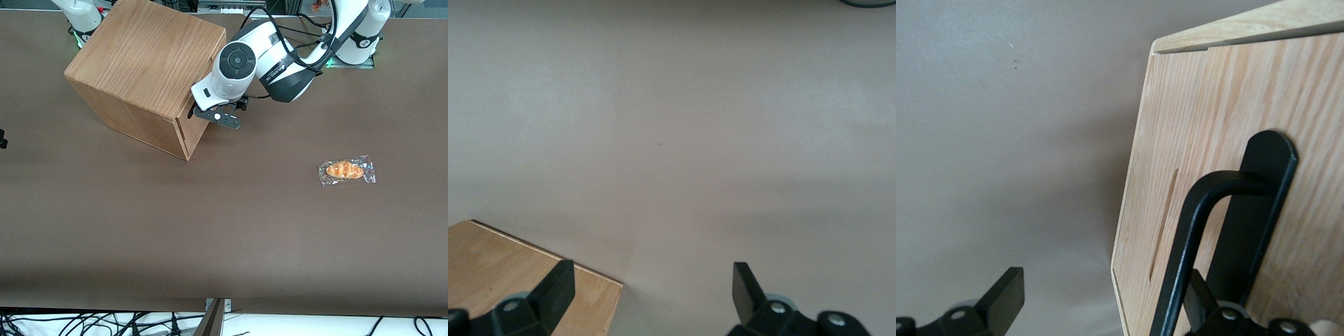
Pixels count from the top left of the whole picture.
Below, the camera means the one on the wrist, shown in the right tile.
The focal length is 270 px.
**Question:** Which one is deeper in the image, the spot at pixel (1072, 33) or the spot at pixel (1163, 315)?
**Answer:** the spot at pixel (1072, 33)

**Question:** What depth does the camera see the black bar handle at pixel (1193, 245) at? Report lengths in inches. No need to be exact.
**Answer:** about 5 inches

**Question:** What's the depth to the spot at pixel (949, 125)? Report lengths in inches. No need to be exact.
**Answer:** about 12 inches

